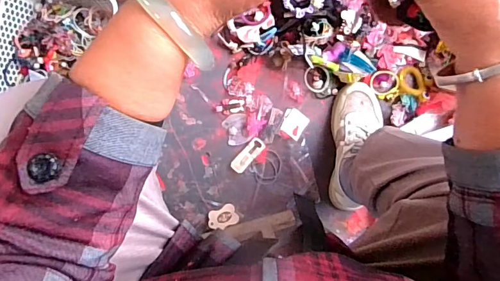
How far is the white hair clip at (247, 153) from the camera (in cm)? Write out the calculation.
Edges: (261, 140), (233, 170)
Actual size ≈ 8.0 cm
Size in the image = √((261 - 233)² + (170 - 140)²) = 41 px
Focal length ≈ 410 px
Depth = focal length × actual size / size in the image = 410 × 8.0 / 41 = 80.0 cm
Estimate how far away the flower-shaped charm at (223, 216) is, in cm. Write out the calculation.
Edges: (208, 226), (237, 213)
Actual size ≈ 6.3 cm
Size in the image = √((237 - 208)² + (226 - 213)²) = 32 px
Depth = focal length × actual size / size in the image = 410 × 6.3 / 32 = 80.7 cm
